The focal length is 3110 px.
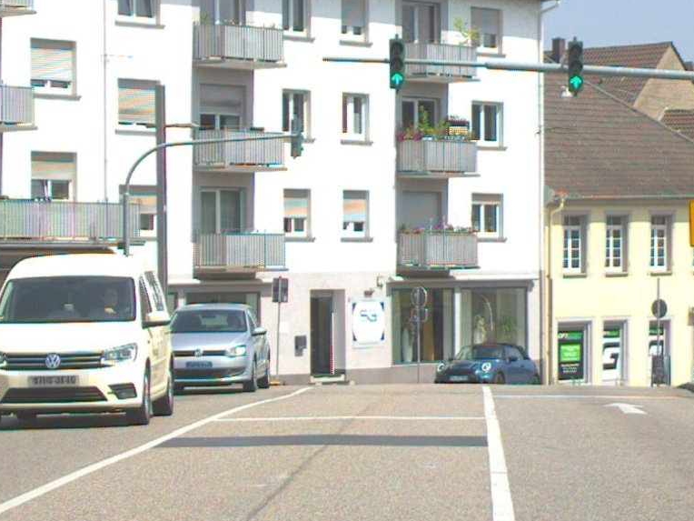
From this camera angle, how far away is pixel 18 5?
75.4 metres

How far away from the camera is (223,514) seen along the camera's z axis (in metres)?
17.7

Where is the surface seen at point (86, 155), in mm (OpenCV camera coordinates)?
(-6581, -2619, 78856)

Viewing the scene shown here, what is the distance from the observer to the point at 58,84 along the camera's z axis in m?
76.2

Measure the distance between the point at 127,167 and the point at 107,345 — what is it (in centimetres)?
4844

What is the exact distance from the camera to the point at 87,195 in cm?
7895

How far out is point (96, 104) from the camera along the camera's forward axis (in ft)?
259

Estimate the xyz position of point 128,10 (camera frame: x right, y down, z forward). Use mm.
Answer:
(-5602, -6362, 79873)

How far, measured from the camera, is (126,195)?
7991 cm

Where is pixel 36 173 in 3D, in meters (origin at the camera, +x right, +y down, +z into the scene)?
(-7.69, -2.15, 77.16)

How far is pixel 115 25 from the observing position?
3129 inches

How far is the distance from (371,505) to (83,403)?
13272 mm

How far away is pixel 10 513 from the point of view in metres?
18.1

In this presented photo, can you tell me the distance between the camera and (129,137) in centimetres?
7987
